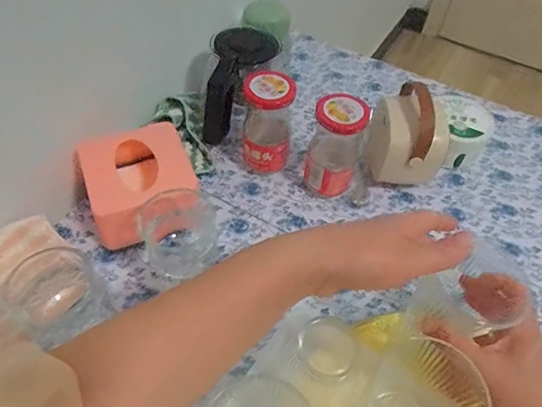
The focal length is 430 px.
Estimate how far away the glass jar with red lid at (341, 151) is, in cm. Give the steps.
Opposite edges: (349, 94), (321, 197)
Physical span ≈ 12.4 cm
Span in pixels = √((349 - 321)² + (197 - 94)²) = 107 px
Distance = focal length × physical span / span in pixels = 430 × 12.4 / 107 = 49.8 cm
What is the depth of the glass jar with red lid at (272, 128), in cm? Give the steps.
Opposite edges: (271, 70), (259, 173)
Physical span ≈ 12.5 cm
Span in pixels = √((271 - 259)² + (173 - 70)²) = 104 px
Distance = focal length × physical span / span in pixels = 430 × 12.5 / 104 = 51.7 cm
